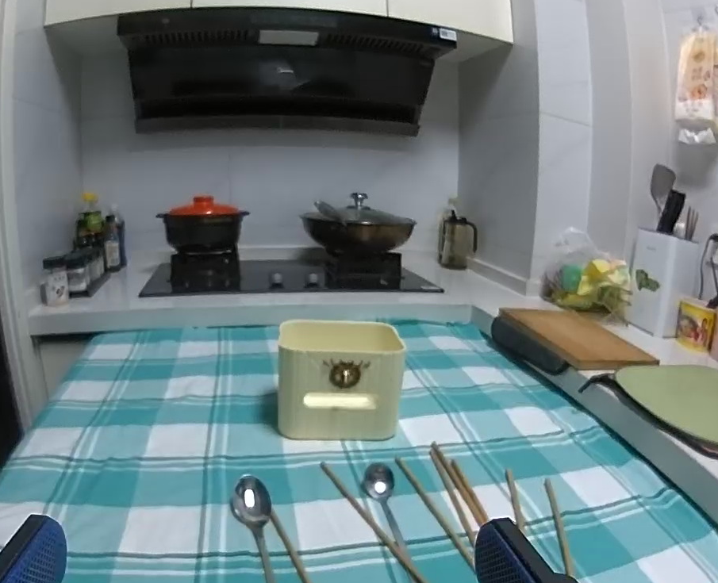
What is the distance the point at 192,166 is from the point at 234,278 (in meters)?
0.475

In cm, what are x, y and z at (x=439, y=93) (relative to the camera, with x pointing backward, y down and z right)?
(-161.4, -69.5, 30.2)

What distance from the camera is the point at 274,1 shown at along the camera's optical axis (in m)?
1.071

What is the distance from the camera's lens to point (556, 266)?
1.217 meters

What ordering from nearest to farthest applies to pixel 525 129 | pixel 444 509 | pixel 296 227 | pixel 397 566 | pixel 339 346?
pixel 397 566
pixel 444 509
pixel 339 346
pixel 525 129
pixel 296 227

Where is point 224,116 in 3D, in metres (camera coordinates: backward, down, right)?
(-1.364, -0.535, -0.373)

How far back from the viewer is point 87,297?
103.3cm

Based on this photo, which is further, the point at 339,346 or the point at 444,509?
the point at 339,346

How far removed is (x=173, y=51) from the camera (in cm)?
117.0

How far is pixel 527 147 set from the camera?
4.147ft

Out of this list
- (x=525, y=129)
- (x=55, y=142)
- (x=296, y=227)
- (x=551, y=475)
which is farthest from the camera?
(x=296, y=227)

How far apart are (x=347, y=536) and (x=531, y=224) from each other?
105.9 cm

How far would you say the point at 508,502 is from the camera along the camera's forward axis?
0.504 meters

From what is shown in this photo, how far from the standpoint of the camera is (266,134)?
1.498 meters

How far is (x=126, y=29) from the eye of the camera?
99.7 centimetres

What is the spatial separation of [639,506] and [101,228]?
143.7 cm

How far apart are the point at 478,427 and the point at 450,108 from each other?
128.6cm

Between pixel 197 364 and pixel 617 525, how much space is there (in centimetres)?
70.4

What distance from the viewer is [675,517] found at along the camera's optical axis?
0.468m

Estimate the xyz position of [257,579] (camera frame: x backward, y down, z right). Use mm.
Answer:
(-360, 244, -81)

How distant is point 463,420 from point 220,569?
43.0cm

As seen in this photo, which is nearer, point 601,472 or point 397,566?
point 397,566

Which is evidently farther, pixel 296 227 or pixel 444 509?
pixel 296 227
